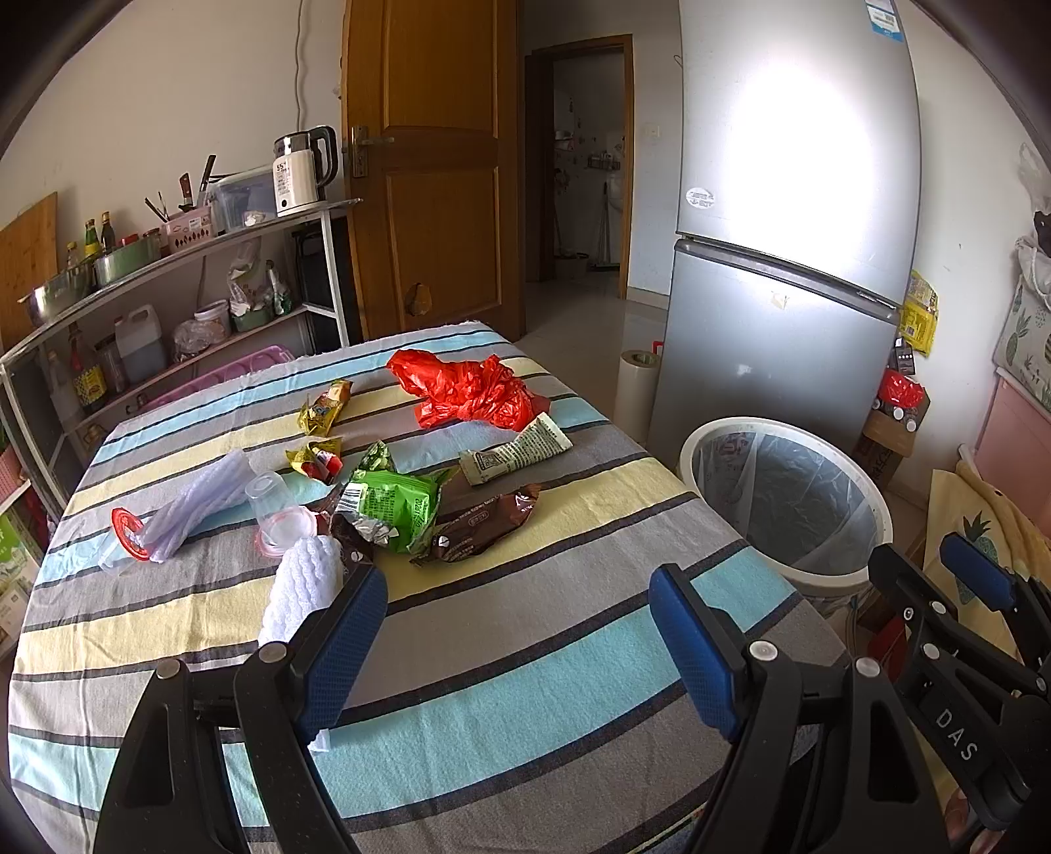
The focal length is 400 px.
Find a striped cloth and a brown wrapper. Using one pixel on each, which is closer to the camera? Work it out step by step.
Striped cloth: pixel (519, 710), depth ≈ 14.9 cm
Brown wrapper: pixel (476, 529), depth ≈ 22.1 cm
Depths: 14.9 < 22.1
Answer: striped cloth
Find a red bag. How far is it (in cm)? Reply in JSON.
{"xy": [487, 389], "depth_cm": 29.4}
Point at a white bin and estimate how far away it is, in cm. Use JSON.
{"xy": [786, 491], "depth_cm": 42.3}
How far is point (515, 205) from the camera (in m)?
1.452
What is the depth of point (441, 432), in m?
0.321
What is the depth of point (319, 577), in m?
0.171
